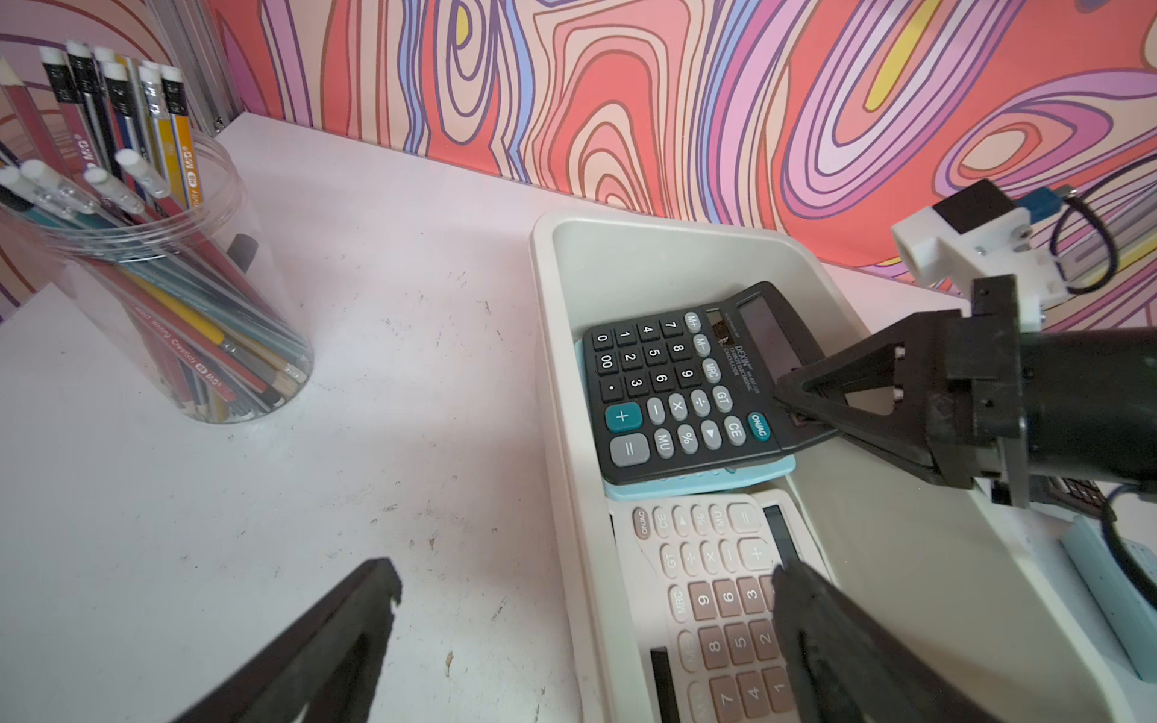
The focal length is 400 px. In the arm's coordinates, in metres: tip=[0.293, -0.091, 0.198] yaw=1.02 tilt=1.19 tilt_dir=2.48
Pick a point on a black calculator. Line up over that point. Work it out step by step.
Black calculator: at (683, 381)
Going straight down, the gripper lands at: (497, 666)
Error right in the picture ≈ 0.094 m
Error up in the picture ≈ 0.136 m
Picture right, in the arm's axes = (cos(yaw), sin(yaw)) = (cos(1.02), sin(1.02)) = (0.523, 0.852)
Picture up, in the arm's axes = (-sin(yaw), cos(yaw)) = (-0.852, 0.523)
Move = error right × picture right + error up × picture up = 0.094 × (0.523, 0.852) + 0.136 × (-0.852, 0.523) = (-0.067, 0.151) m
New position = tip + move = (0.293, -0.091) + (-0.067, 0.151) = (0.226, 0.060) m
Distance to move = √((-0.067)² + 0.151²) = 0.165 m
Already lined up (within 0.02 m)? 0.165 ≥ 0.02, so no
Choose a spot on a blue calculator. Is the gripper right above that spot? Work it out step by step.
Blue calculator: at (701, 485)
Going straight down, the gripper lands at: (497, 666)
Error right in the picture ≈ 0.107 m
Error up in the picture ≈ 0.080 m
Picture right, in the arm's axes = (cos(yaw), sin(yaw)) = (cos(1.02), sin(1.02)) = (0.523, 0.852)
Picture up, in the arm's axes = (-sin(yaw), cos(yaw)) = (-0.852, 0.523)
Move = error right × picture right + error up × picture up = 0.107 × (0.523, 0.852) + 0.080 × (-0.852, 0.523) = (-0.012, 0.133) m
New position = tip + move = (0.293, -0.091) + (-0.012, 0.133) = (0.281, 0.042) m
Distance to move = √((-0.012)² + 0.133²) = 0.134 m
Lined up (within 0.02 m)? 0.134 ≥ 0.02, so no
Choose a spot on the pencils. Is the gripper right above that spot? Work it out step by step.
Pencils: at (163, 112)
Going straight down, the gripper lands at: (497, 666)
Error right in the picture ≈ -0.195 m
Error up in the picture ≈ 0.180 m
Picture right, in the arm's axes = (cos(yaw), sin(yaw)) = (cos(1.02), sin(1.02)) = (0.523, 0.852)
Picture up, in the arm's axes = (-sin(yaw), cos(yaw)) = (-0.852, 0.523)
Move = error right × picture right + error up × picture up = -0.195 × (0.523, 0.852) + 0.180 × (-0.852, 0.523) = (-0.255, -0.072) m
New position = tip + move = (0.293, -0.091) + (-0.255, -0.072) = (0.038, -0.163) m
Distance to move = √((-0.255)² + (-0.072)²) = 0.265 m
Lined up (within 0.02 m)? 0.265 ≥ 0.02, so no
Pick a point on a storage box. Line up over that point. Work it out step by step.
Storage box: at (625, 249)
Going straight down, the gripper lands at: (497, 666)
Error right in the picture ≈ 0.045 m
Error up in the picture ≈ 0.204 m
Picture right, in the arm's axes = (cos(yaw), sin(yaw)) = (cos(1.02), sin(1.02)) = (0.523, 0.852)
Picture up, in the arm's axes = (-sin(yaw), cos(yaw)) = (-0.852, 0.523)
Move = error right × picture right + error up × picture up = 0.045 × (0.523, 0.852) + 0.204 × (-0.852, 0.523) = (-0.150, 0.145) m
New position = tip + move = (0.293, -0.091) + (-0.150, 0.145) = (0.143, 0.054) m
Distance to move = √((-0.150)² + 0.145²) = 0.209 m
Already lined up (within 0.02 m)? 0.209 ≥ 0.02, so no
